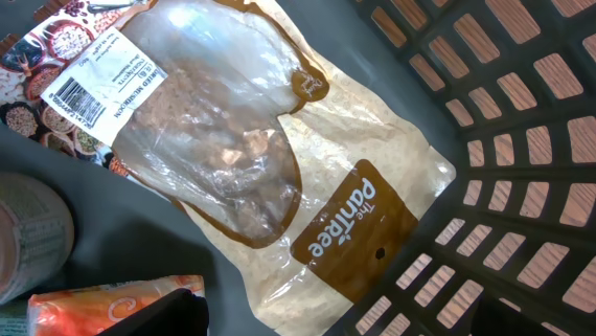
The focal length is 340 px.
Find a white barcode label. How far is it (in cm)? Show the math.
Location: (99, 89)
Edge pixels: (73, 122), (138, 49)
Apparent size = √((138 − 73)² + (122 − 49)²) = 98 px
Physical size ≈ 4.8 cm
Depth = focal length × physical size ÷ apparent size = 340 × 4.8 ÷ 98 = 16.7 cm
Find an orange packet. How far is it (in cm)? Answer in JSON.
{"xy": [94, 304], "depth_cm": 15.7}
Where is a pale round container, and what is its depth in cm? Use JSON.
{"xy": [25, 226], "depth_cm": 15.1}
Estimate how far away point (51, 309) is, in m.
0.148
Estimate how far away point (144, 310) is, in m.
0.077
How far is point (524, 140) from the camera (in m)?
0.178
